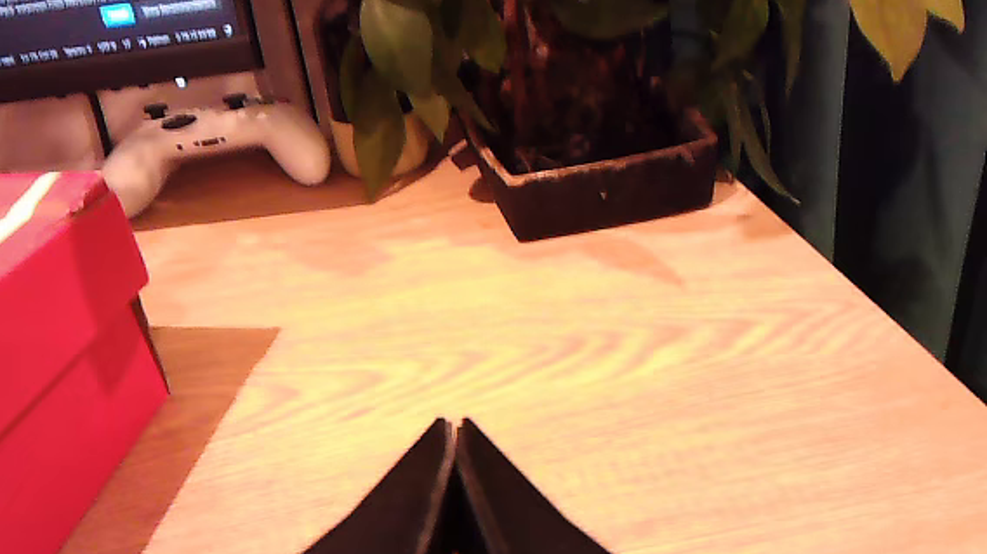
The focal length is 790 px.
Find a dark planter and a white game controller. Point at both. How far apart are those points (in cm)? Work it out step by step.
Dark planter: pixel (661, 183), depth ≈ 43.3 cm
White game controller: pixel (136, 171), depth ≈ 53.5 cm
Difference in the image plane ≈ 32.7 cm
Depth difference = 53.5 − 43.3 = 10.2 cm
Distance = √(difference in the image plane² + depth difference²) = √(32.7² + 10.2²) = 34.3 cm
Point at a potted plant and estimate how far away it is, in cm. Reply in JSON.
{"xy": [510, 14], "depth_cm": 45.3}
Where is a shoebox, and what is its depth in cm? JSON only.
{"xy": [19, 384], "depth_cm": 26.4}
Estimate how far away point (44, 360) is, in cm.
27.5
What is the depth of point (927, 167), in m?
0.58
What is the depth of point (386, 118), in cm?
49.4
